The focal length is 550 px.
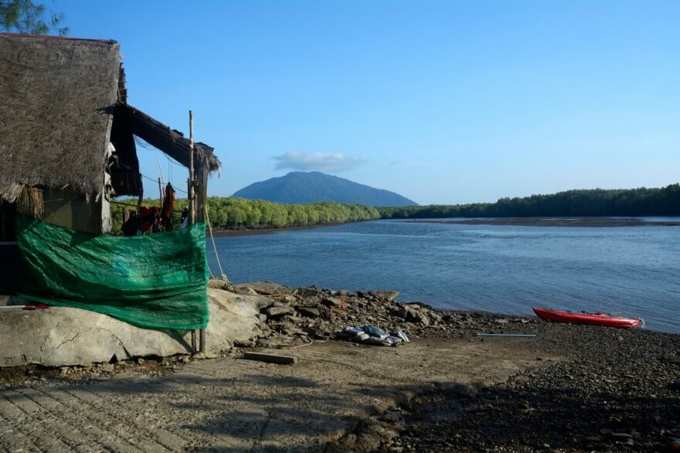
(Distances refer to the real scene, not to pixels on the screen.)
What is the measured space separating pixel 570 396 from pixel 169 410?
623 cm

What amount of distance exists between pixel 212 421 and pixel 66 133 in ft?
19.1

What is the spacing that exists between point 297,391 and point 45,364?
376cm

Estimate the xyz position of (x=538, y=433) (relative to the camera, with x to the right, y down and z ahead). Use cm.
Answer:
(257, 267, 712)

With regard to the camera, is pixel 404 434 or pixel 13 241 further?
pixel 13 241

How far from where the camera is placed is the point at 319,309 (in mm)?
14805

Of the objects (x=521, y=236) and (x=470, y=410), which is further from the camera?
(x=521, y=236)

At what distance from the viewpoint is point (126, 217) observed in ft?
39.5

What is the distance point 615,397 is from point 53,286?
9.26 m

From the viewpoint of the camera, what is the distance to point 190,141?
10.1 meters

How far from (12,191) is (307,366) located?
550cm

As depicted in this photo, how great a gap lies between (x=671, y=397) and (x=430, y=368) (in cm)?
392

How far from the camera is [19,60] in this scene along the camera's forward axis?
11148mm

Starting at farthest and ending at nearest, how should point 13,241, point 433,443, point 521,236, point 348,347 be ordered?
point 521,236
point 348,347
point 13,241
point 433,443

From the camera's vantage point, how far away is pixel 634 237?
2242 inches

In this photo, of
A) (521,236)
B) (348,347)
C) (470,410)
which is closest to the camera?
(470,410)

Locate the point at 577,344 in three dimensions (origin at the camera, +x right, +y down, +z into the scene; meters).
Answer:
(6.33, 3.14, 14.66)

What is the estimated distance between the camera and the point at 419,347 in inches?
491

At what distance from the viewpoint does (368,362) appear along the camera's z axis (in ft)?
33.7

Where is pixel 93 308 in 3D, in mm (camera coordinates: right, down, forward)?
(-4046, 1349, 9016)

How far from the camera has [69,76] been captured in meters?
10.8

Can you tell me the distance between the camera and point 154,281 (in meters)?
9.57

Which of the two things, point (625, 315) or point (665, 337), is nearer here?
point (665, 337)
